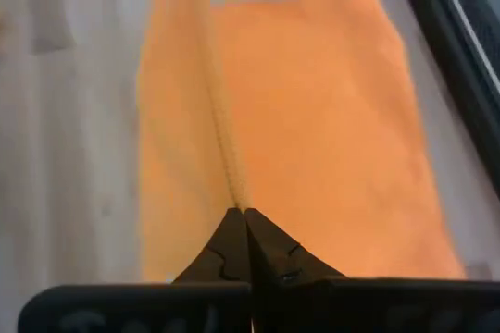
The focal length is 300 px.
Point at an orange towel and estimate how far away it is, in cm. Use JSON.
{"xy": [281, 128], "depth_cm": 24.6}
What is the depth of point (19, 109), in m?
0.26
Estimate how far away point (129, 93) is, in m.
0.26
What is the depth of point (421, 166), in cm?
24.2
